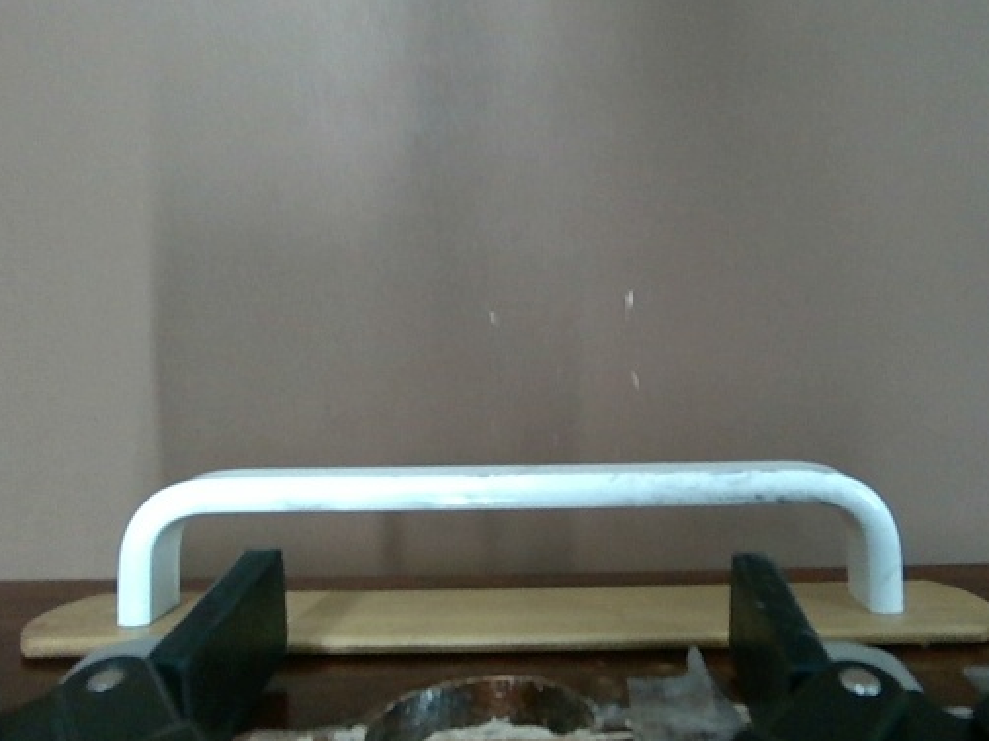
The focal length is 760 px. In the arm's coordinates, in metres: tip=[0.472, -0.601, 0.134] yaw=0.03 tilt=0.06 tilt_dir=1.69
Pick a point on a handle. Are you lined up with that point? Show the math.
Handle: pixel (511, 487)
Where the gripper would land: (511, 576)
Error right in the image ≈ 0.001 m
Error up in the image ≈ 0.022 m
Image right, in the arm's axes = (cos(yaw), sin(yaw)) = (cos(0.03), sin(0.03)) = (1.000, 0.030)
Image up, in the arm's axes = (-sin(yaw), cos(yaw)) = (-0.030, 1.000)
Move = error right × image right + error up × image up = 0.001 × (1.000, 0.030) + 0.022 × (-0.030, 1.000) = (0.000, 0.022) m
Goal = tip + move = (0.472, -0.601) + (0.000, 0.022) = (0.472, -0.579) m
Length of the move = √(0.000² + 0.022²) = 0.022 m
Lined up (within 0.02 m)? 0.022 ≥ 0.02, so no
